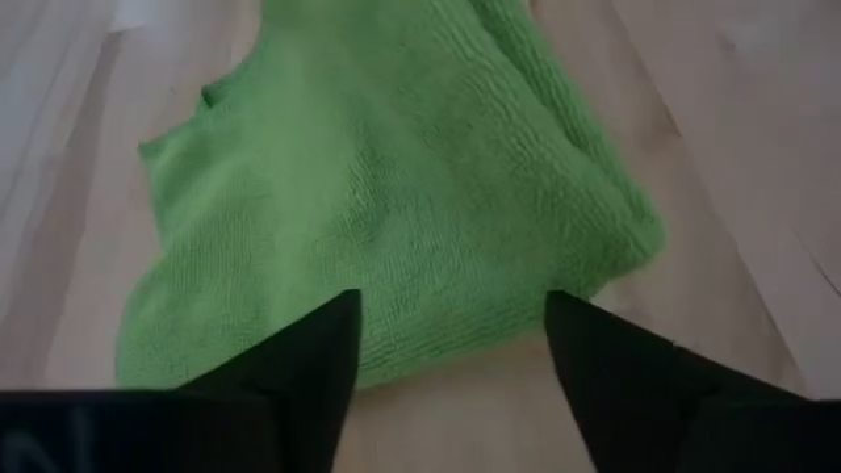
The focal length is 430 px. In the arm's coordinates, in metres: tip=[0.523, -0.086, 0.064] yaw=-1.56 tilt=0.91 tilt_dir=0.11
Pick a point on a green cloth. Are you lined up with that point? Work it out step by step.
Green cloth: at (486, 224)
Spot straight below the gripper: (472, 377)
Gap right in the image ≈ 0.008 m
Gap up in the image ≈ 0.031 m
Image right, in the arm's axes = (cos(yaw), sin(yaw)) = (cos(-1.56), sin(-1.56)) = (0.011, -1.000)
Image up, in the arm's axes = (-sin(yaw), cos(yaw)) = (1.000, 0.011)
Move = gap right × image right + gap up × image up = 0.008 × (0.011, -1.000) + 0.031 × (1.000, 0.011) = (0.031, -0.008) m
Target = tip + move = (0.523, -0.086) + (0.031, -0.008) = (0.554, -0.094) m
Distance to move = √(0.031² + (-0.008)²) = 0.032 m
Lined up (within 0.02 m)? 0.032 ≥ 0.02, so no
